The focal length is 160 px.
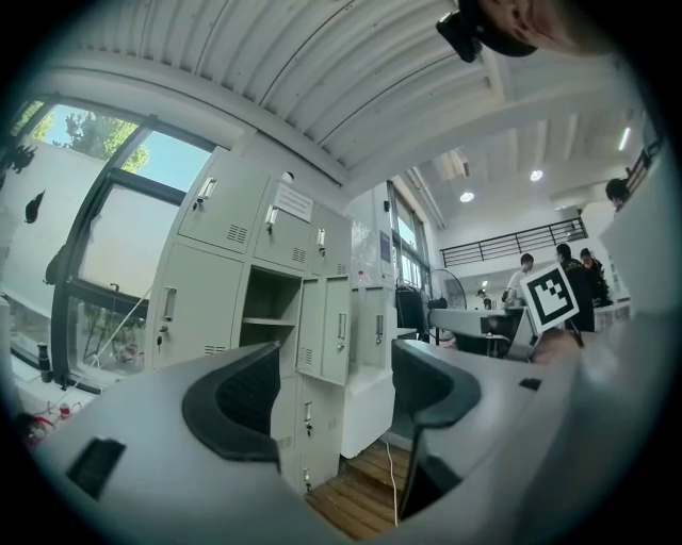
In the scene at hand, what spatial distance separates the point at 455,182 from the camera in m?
4.24

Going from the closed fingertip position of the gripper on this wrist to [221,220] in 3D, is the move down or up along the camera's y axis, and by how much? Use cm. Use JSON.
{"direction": "up", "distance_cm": 23.3}

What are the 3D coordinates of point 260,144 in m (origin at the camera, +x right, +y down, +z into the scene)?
(-0.703, -1.103, 1.132)

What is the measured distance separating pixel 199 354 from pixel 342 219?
1.01 m

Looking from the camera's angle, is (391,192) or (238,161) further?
(391,192)

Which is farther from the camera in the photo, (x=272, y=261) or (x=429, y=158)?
(x=429, y=158)

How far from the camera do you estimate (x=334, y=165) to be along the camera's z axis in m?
1.64

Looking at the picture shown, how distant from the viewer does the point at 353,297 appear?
2.949ft

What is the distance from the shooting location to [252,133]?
1.05m

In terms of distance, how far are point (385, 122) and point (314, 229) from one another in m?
1.35

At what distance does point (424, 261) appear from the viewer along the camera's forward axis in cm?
489.6

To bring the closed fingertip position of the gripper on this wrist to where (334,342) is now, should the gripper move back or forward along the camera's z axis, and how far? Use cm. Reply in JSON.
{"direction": "forward", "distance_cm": 46.7}

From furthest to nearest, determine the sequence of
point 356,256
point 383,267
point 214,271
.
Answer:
point 383,267
point 356,256
point 214,271

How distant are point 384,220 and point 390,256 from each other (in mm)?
594

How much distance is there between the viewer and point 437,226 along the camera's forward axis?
6.22 meters

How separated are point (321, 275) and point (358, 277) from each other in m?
0.36

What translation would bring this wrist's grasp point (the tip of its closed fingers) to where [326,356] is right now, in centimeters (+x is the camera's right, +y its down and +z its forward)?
(-5.9, 28.7, 46.5)

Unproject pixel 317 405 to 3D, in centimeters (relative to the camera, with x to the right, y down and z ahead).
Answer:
(-11.2, 67.7, 64.8)

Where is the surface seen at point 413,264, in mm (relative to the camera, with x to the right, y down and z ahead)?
(2047, -102, 4212)

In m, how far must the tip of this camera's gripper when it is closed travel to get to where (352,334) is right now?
0.79

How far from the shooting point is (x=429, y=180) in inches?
175.47

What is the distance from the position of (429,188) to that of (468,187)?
4.526 ft

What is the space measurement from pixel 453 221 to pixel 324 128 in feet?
21.80

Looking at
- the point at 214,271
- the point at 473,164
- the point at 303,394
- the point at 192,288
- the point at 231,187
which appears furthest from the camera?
the point at 473,164

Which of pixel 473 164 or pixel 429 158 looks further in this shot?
pixel 473 164

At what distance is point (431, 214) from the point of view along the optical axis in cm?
567.3

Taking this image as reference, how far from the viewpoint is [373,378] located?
94.3 cm
